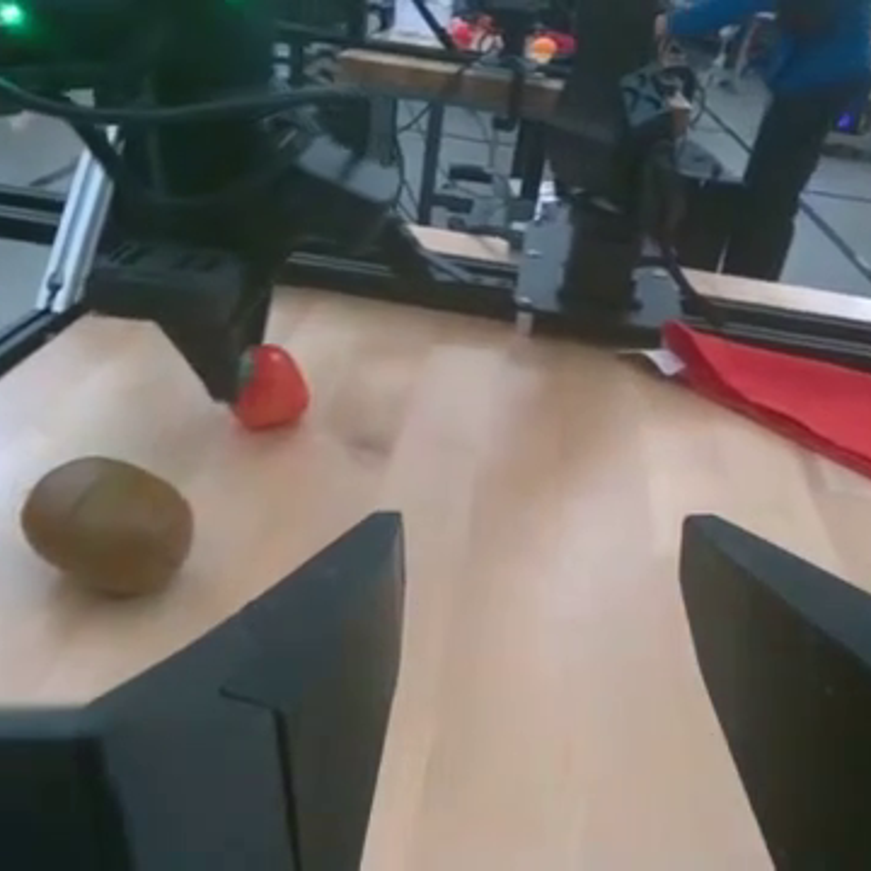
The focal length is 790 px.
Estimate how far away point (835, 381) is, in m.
0.555
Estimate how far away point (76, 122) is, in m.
0.302
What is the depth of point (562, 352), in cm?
56.7
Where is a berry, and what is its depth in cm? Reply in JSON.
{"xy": [272, 385], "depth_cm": 42.7}
